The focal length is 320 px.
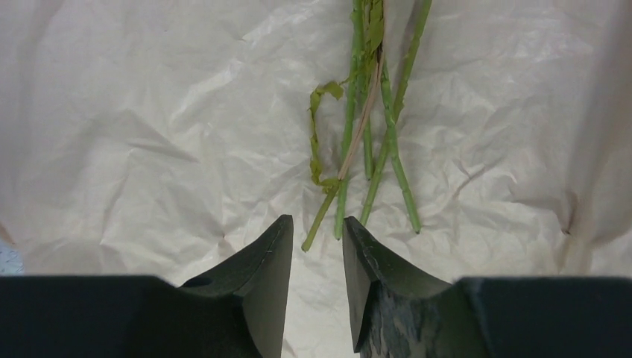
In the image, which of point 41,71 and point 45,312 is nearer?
point 45,312

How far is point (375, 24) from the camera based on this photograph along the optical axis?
0.536 feet

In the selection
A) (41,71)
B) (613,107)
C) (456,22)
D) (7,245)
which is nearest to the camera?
(613,107)

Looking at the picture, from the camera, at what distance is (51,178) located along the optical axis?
23.9 cm

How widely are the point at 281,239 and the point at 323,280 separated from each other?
123mm

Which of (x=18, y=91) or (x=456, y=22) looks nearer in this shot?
(x=456, y=22)

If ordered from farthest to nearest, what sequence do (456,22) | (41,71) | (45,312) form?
(41,71) → (456,22) → (45,312)

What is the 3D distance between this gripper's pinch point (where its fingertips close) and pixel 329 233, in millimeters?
67

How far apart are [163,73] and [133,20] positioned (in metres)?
0.038

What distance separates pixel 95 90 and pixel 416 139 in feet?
0.721

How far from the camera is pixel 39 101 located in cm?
23.2

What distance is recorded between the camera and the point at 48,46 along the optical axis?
0.731 ft

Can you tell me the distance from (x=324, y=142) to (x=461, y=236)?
99 mm

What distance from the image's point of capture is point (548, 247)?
0.540ft

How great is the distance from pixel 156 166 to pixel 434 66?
0.622ft

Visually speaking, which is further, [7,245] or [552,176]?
[7,245]

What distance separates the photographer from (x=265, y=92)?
0.201 m

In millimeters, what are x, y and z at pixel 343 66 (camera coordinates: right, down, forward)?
(14, -68, 188)

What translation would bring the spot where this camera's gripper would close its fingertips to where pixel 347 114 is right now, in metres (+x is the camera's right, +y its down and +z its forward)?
(0.018, -0.059, 0.042)

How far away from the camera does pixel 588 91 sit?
0.159m

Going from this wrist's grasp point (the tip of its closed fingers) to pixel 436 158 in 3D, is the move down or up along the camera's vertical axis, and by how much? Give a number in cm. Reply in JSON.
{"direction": "up", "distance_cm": 3.2}

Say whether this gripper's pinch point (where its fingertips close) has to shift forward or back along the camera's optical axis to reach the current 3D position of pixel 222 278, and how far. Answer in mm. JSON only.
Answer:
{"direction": "back", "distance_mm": 74}

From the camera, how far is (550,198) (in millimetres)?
164

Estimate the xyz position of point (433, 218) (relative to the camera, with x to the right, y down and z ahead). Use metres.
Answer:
(0.069, 0.022, 0.195)

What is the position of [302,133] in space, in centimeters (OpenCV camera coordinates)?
(-1.1, -3.0, 20.1)

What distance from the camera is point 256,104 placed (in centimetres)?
20.3

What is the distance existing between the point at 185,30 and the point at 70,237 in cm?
17.5
